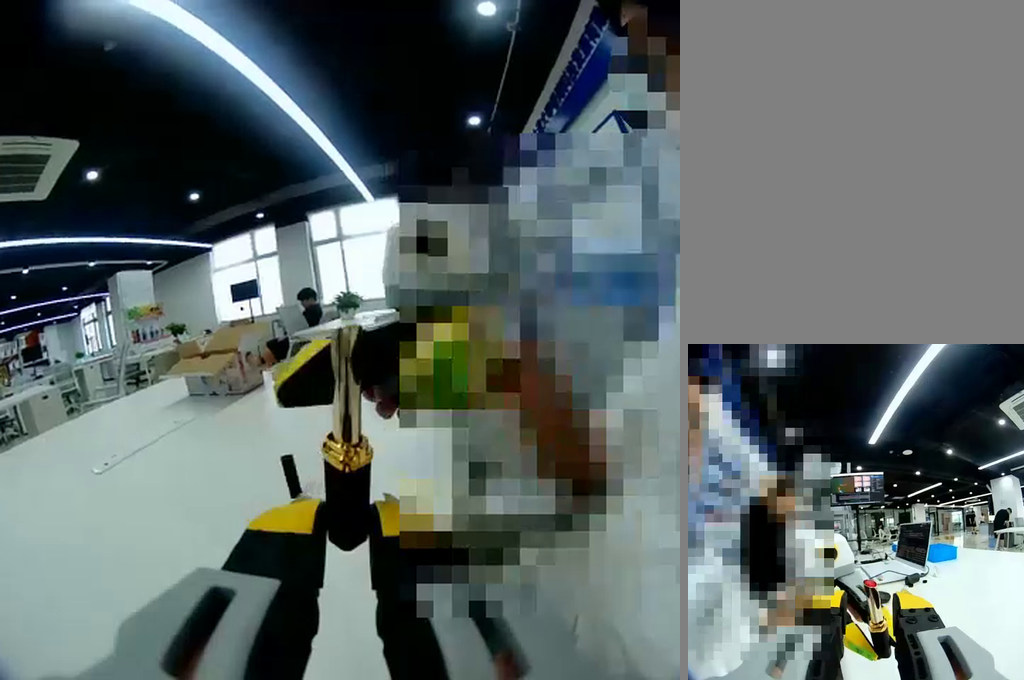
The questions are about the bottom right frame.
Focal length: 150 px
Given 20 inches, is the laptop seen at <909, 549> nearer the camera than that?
No

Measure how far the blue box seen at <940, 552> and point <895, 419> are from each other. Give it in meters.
~2.399 meters

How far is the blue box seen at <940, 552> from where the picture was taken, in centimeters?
~83.1 centimeters

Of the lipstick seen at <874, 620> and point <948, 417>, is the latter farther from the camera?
Yes

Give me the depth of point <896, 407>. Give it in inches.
~67.4 inches

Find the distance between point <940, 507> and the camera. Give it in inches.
~190.9 inches

